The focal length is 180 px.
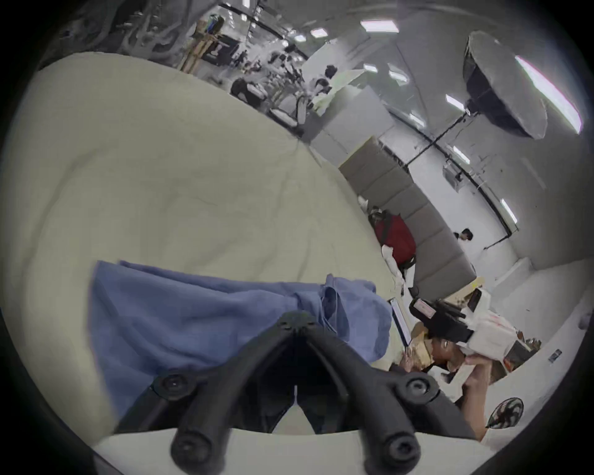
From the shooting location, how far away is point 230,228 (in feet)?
0.71

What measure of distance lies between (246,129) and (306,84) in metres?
2.55

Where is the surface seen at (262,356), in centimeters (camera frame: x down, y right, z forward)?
(5.2, -1.6, 6.6)

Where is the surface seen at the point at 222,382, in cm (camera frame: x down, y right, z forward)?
(5.3, -2.7, 4.6)

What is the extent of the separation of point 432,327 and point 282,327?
0.921 feet

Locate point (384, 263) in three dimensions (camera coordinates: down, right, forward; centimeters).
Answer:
(10.4, 36.0, 67.1)

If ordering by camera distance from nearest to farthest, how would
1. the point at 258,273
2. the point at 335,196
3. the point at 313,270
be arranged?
1. the point at 258,273
2. the point at 313,270
3. the point at 335,196

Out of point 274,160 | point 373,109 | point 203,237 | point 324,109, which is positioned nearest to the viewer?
point 203,237

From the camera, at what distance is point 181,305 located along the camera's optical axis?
0.363ft

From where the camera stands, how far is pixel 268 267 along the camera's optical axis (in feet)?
0.74

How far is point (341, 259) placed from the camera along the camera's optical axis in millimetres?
400

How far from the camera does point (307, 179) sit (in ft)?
1.84

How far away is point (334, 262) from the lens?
367 millimetres

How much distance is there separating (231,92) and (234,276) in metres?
3.71

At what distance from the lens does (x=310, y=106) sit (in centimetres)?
245.5

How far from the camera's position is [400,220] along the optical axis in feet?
2.58

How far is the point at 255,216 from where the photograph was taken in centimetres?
26.6

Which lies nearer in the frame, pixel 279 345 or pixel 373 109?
pixel 279 345

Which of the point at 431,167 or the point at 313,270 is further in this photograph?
the point at 431,167

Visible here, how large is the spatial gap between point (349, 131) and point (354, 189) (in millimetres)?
2425

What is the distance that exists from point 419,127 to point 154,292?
327.51 inches

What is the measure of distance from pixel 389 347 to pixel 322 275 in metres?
0.26

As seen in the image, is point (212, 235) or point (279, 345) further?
point (212, 235)
